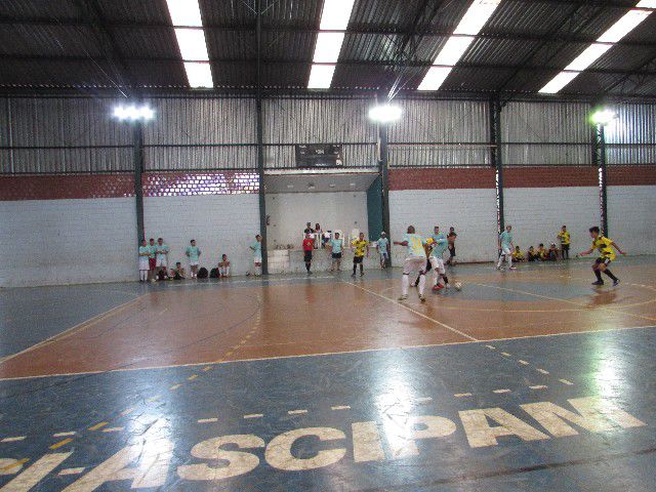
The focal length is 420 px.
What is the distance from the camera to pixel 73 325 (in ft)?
29.9

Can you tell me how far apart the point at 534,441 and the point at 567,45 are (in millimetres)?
23932

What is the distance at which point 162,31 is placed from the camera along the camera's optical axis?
18328 mm

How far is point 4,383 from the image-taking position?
507 centimetres

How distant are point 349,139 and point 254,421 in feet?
74.7

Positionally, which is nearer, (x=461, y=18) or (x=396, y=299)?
(x=396, y=299)

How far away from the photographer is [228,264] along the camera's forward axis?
2347 centimetres

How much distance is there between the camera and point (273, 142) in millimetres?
24250

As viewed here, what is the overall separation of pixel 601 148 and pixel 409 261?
23.1 meters

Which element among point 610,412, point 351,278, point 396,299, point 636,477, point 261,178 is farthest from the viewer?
point 261,178

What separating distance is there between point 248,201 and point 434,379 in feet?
67.5

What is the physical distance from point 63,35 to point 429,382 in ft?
70.1

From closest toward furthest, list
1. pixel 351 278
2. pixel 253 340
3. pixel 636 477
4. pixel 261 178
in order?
pixel 636 477
pixel 253 340
pixel 351 278
pixel 261 178

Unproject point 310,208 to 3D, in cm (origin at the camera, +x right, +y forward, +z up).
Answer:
(-112, 2647, 233)

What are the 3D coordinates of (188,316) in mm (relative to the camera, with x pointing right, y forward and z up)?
(-3207, 9734, -1609)

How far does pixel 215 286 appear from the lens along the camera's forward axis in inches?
688

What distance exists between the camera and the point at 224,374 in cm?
504

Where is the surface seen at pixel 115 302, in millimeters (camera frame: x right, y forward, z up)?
(-6487, 12953, -1735)

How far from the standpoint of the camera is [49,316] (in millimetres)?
10641

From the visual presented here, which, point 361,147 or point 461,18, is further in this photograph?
point 361,147

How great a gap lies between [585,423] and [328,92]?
23.2m

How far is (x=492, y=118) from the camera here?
25.9 metres
